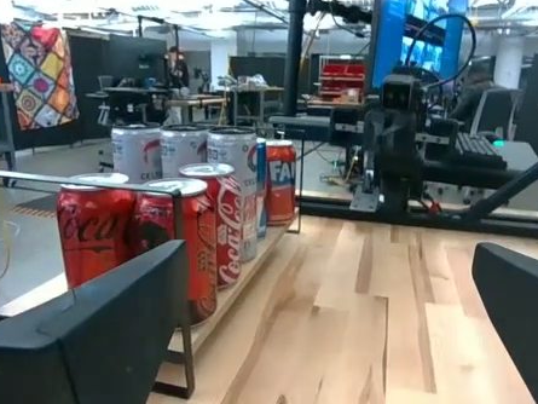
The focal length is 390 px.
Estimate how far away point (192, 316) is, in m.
0.330
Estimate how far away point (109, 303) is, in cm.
7.0
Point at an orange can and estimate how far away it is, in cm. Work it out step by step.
Position in the image: (282, 151)
Edges: (281, 140), (281, 224)
Size in the image = 224 - 140 = 84 px
True size ≈ 12.5 cm
Depth = focal length · true size / size in the image = 390 · 12.5 / 84 = 58.0 cm
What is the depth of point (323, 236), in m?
0.679
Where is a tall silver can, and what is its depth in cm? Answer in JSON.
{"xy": [230, 139], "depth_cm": 42.7}
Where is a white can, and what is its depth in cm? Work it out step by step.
Position in the image: (137, 137)
Edges: (112, 155), (159, 152)
Size in the image = √((159 - 112)² + (155 - 152)²) = 47 px
True size ≈ 5.3 cm
Depth = focal length · true size / size in the image = 390 · 5.3 / 47 = 44.0 cm
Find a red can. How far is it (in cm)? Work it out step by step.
Position in the image: (93, 208)
Edges: (59, 236), (126, 239)
Size in the image = √((126 - 59)² + (239 - 236)²) = 67 px
True size ≈ 5.3 cm
Depth = focal length · true size / size in the image = 390 · 5.3 / 67 = 30.9 cm
